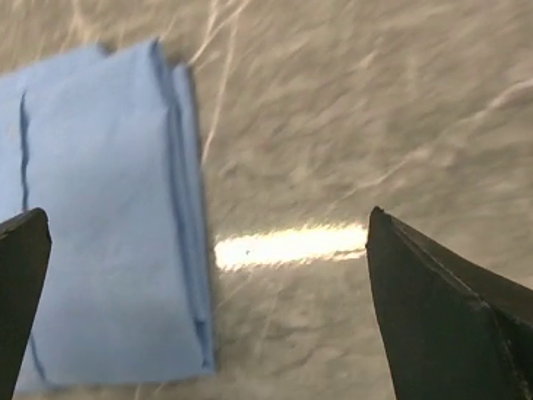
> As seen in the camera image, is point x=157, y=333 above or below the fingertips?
Below
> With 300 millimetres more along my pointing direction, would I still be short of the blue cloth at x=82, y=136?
No
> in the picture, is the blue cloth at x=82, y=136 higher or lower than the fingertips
Higher
